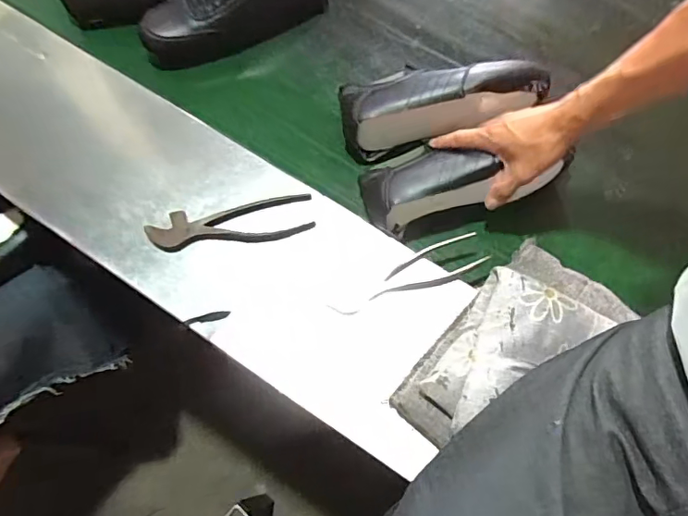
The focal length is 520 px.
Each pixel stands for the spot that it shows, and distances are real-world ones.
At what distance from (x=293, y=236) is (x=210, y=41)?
33.8 cm

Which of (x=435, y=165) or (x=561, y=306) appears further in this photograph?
(x=435, y=165)

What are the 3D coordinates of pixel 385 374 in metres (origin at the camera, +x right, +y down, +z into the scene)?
(0.047, 0.129, 0.570)

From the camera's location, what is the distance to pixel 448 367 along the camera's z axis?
0.520 metres

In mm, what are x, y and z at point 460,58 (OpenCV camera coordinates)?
(174, -295, 768)

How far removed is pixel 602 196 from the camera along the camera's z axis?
66.3cm

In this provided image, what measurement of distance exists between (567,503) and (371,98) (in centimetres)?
51.0

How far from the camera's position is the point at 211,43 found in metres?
0.770

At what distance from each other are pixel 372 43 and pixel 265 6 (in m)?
0.160

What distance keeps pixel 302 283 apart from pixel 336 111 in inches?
10.94

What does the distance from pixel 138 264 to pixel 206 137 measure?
191 mm

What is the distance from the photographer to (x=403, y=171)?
64.1cm

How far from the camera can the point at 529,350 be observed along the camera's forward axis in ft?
1.675

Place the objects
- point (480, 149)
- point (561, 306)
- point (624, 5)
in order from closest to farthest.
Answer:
point (561, 306), point (480, 149), point (624, 5)

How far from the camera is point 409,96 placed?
2.147 feet

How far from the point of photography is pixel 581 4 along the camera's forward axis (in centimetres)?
79.3

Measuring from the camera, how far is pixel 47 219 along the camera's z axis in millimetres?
677

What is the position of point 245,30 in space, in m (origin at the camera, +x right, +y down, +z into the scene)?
(-0.139, -0.326, 0.774)

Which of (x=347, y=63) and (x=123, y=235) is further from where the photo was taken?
(x=347, y=63)

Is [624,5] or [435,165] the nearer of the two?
[435,165]

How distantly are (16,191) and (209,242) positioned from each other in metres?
0.263

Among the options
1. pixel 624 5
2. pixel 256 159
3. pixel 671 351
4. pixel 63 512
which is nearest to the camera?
pixel 671 351

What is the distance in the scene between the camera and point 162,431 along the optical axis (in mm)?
1286
